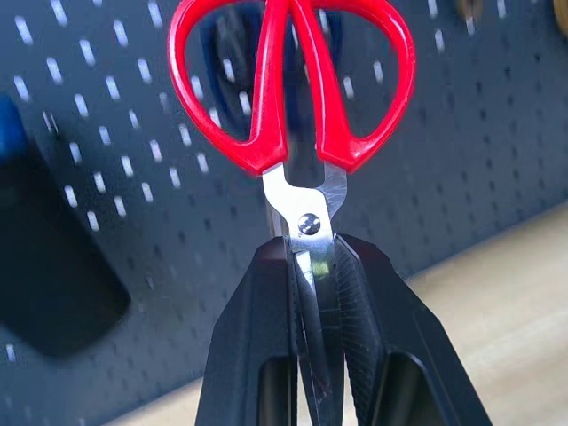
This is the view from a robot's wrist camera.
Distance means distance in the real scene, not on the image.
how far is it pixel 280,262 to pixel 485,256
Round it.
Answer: 31 centimetres.
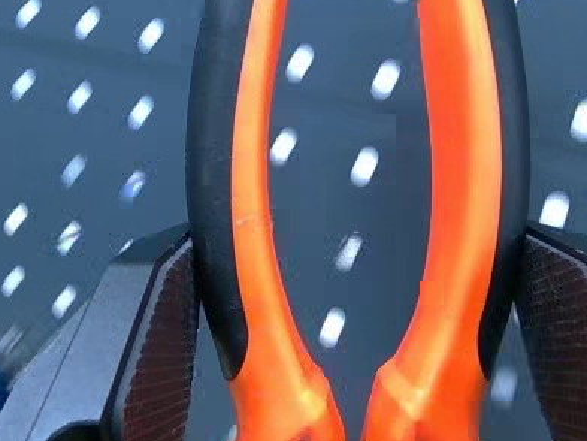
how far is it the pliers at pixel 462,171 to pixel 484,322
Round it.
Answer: 2 centimetres.
